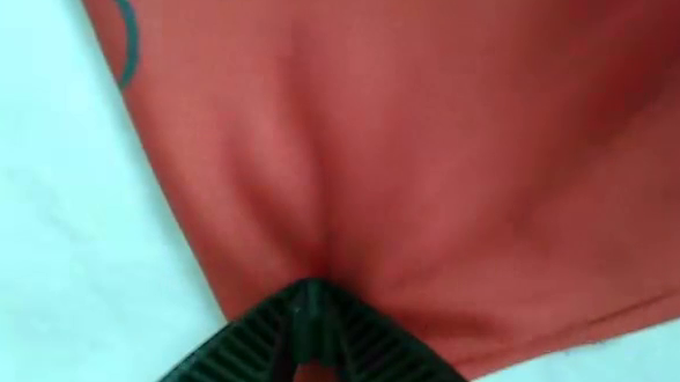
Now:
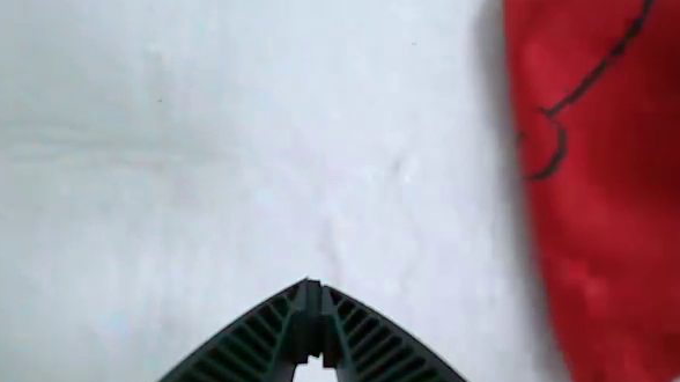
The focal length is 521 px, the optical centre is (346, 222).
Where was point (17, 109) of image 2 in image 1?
out of view
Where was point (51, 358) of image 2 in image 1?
out of view
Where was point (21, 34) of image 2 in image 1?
out of view
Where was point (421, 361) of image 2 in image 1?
on the gripper
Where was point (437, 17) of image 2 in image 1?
out of view
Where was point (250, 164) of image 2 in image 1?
out of view
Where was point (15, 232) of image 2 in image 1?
out of view
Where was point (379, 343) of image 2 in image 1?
on the gripper
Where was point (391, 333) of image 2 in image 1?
on the gripper
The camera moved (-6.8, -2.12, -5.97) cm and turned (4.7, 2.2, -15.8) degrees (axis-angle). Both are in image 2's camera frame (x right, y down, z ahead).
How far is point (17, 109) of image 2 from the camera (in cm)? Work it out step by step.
Match in image 1: out of view, so can't triangulate
Depth by eye ≈ 18.1 cm
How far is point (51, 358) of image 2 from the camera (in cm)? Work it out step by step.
Match in image 1: out of view, so can't triangulate
Depth by eye ≈ 19.1 cm
